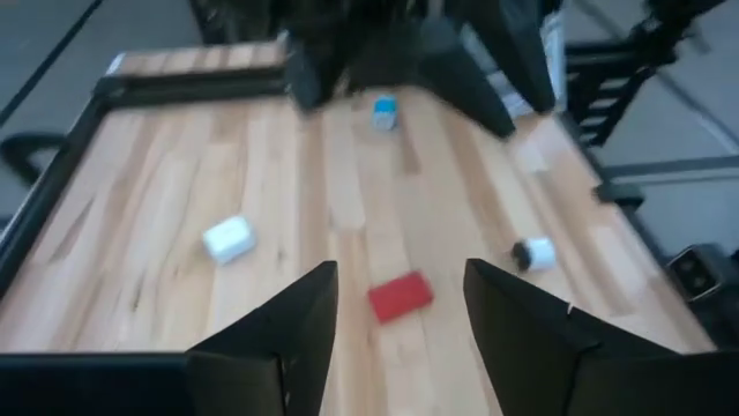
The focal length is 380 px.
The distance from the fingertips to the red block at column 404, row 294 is 28.4 cm.
